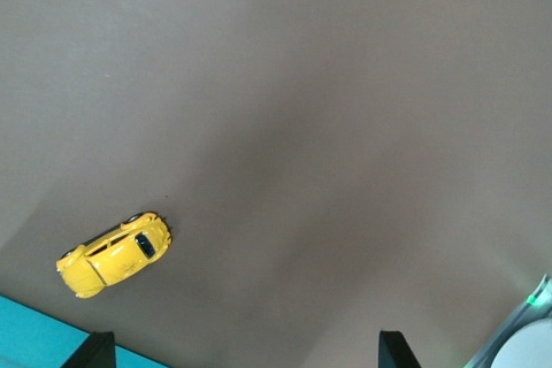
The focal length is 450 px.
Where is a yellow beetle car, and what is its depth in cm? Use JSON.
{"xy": [132, 245], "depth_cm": 40.3}
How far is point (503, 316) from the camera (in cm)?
57.9
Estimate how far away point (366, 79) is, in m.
0.46
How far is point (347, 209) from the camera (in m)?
0.49
